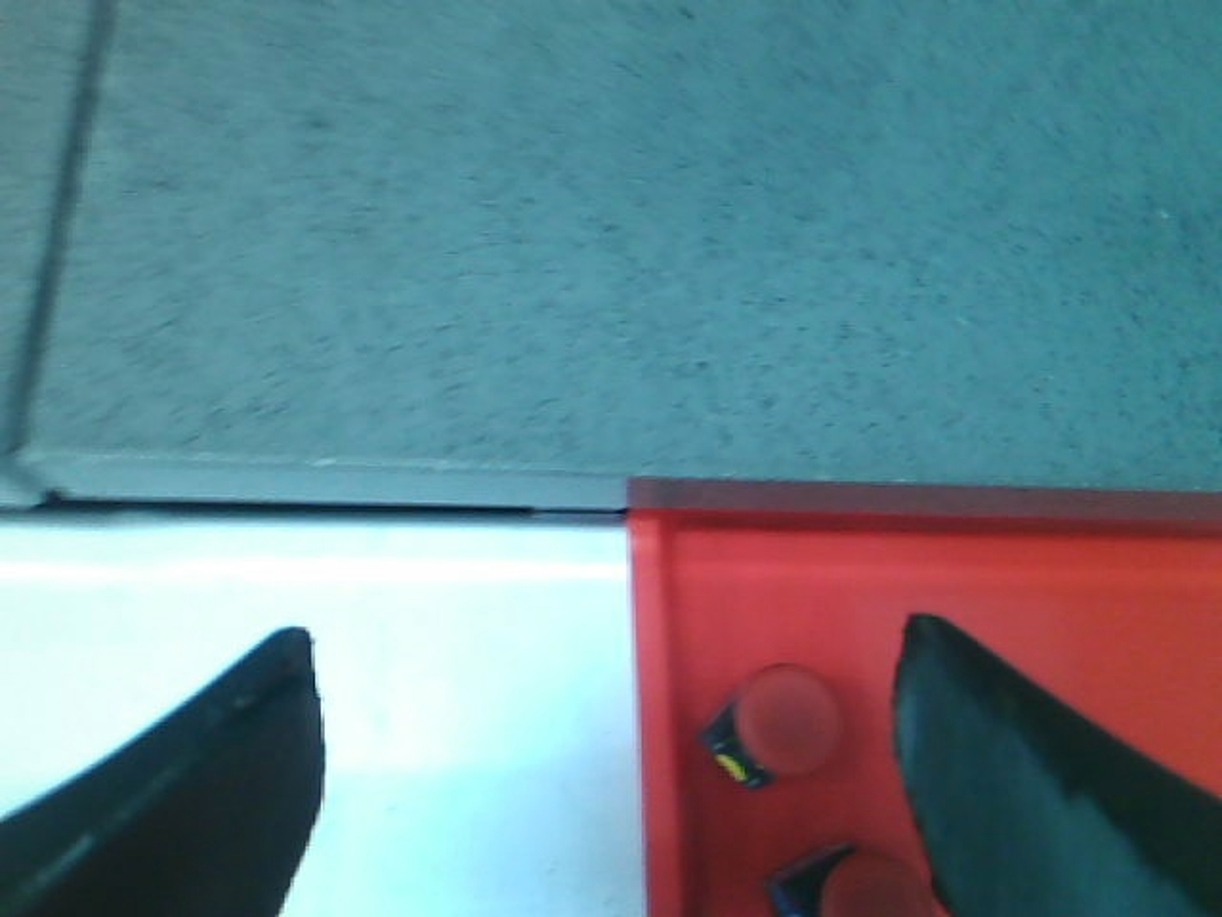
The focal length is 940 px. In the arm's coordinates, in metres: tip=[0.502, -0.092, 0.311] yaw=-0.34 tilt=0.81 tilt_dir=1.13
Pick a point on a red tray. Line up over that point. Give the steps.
Red tray: at (1110, 616)
Spot straight below the gripper: (558, 828)
Offset right in the picture ≈ 0.247 m
Offset up in the picture ≈ 0.086 m
Picture right, in the arm's axes = (cos(yaw), sin(yaw)) = (cos(-0.34), sin(-0.34)) = (0.943, -0.333)
Picture up, in the arm's axes = (-sin(yaw), cos(yaw)) = (0.333, 0.943)
Move = offset right · picture right + offset up · picture up = 0.247 · (0.943, -0.333) + 0.086 · (0.333, 0.943) = (0.262, -0.001) m
Goal = tip + move = (0.502, -0.092) + (0.262, -0.001) = (0.764, -0.093) m
Length of the move = √(0.262² + (-0.001)²) = 0.262 m
Lined up before moving (within 0.02 m)? 0.262 ≥ 0.02, so no
